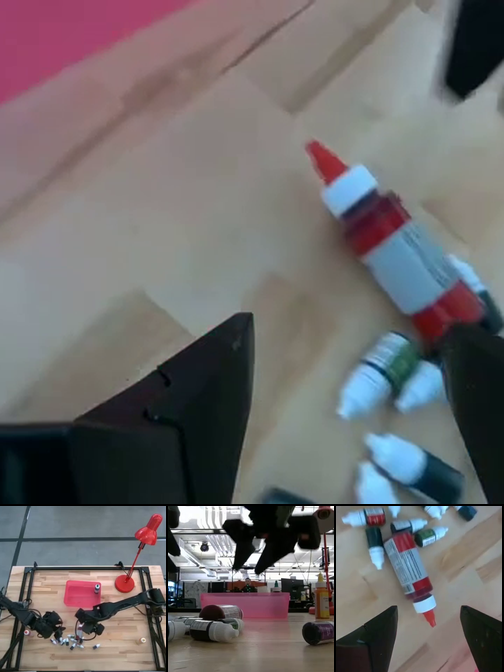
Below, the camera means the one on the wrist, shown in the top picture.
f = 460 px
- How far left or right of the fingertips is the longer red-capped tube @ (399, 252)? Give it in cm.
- Right: 3.1 centimeters.
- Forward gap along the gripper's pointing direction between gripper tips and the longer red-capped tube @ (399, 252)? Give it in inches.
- Approx. 4.1 inches.
